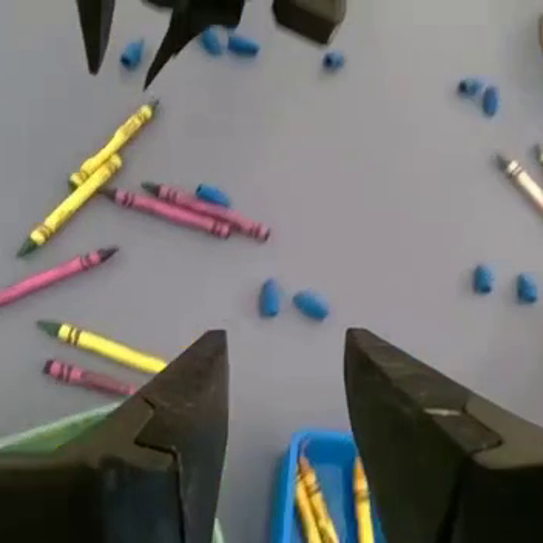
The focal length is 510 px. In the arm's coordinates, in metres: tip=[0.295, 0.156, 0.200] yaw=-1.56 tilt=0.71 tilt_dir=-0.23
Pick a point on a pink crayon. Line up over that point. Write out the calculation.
Pink crayon: pixel (36, 283)
Spot straight below the gripper: (186, 415)
Offset right in the picture ≈ -0.093 m
Offset up in the picture ≈ 0.073 m
Picture right, in the arm's axes = (cos(yaw), sin(yaw)) = (cos(-1.56), sin(-1.56)) = (0.011, -1.000)
Picture up, in the arm's axes = (-sin(yaw), cos(yaw)) = (1.000, 0.011)
Move = offset right × picture right + offset up × picture up = -0.093 × (0.011, -1.000) + 0.073 × (1.000, 0.011) = (0.072, 0.094) m
Goal = tip + move = (0.295, 0.156) + (0.072, 0.094) = (0.367, 0.250) m
Length of the move = √(0.072² + 0.094²) = 0.118 m
Lined up before moving (within 0.02 m)? 0.118 ≥ 0.02, so no
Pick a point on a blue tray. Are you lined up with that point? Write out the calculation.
Blue tray: pixel (330, 449)
Spot straight below the gripper: (186, 415)
Offset right in the picture ≈ 0.080 m
Offset up in the picture ≈ -0.020 m
Picture right, in the arm's axes = (cos(yaw), sin(yaw)) = (cos(-1.56), sin(-1.56)) = (0.011, -1.000)
Picture up, in the arm's axes = (-sin(yaw), cos(yaw)) = (1.000, 0.011)
Move = offset right × picture right + offset up × picture up = 0.080 × (0.011, -1.000) + (-0.020) × (1.000, 0.011) = (-0.019, -0.080) m
Goal = tip + move = (0.295, 0.156) + (-0.019, -0.080) = (0.276, 0.076) m
Length of the move = √((-0.019)² + (-0.080)²) = 0.082 m
Lined up (within 0.02 m)? 0.082 ≥ 0.02, so no
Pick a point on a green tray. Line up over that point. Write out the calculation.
Green tray: pixel (43, 438)
Spot straight below the gripper: (186, 415)
Offset right in the picture ≈ -0.072 m
Offset up in the picture ≈ -0.015 m
Picture right, in the arm's axes = (cos(yaw), sin(yaw)) = (cos(-1.56), sin(-1.56)) = (0.011, -1.000)
Picture up, in the arm's axes = (-sin(yaw), cos(yaw)) = (1.000, 0.011)
Move = offset right × picture right + offset up × picture up = -0.072 × (0.011, -1.000) + (-0.015) × (1.000, 0.011) = (-0.016, 0.072) m
Goal = tip + move = (0.295, 0.156) + (-0.016, 0.072) = (0.279, 0.228) m
Length of the move = √((-0.016)² + 0.072²) = 0.074 m
Lined up before moving (within 0.02 m)? 0.074 ≥ 0.02, so no
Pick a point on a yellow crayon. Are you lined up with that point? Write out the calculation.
Yellow crayon: pixel (139, 118)
Spot straight below the gripper: (186, 415)
Offset right in the picture ≈ -0.041 m
Offset up in the picture ≈ 0.195 m
Picture right, in the arm's axes = (cos(yaw), sin(yaw)) = (cos(-1.56), sin(-1.56)) = (0.011, -1.000)
Picture up, in the arm's axes = (-sin(yaw), cos(yaw)) = (1.000, 0.011)
Move = offset right × picture right + offset up × picture up = -0.041 × (0.011, -1.000) + 0.195 × (1.000, 0.011) = (0.195, 0.043) m
Goal = tip + move = (0.295, 0.156) + (0.195, 0.043) = (0.490, 0.199) m
Length of the move = √(0.195² + 0.043²) = 0.200 m
Lined up (within 0.02 m)? 0.200 ≥ 0.02, so no
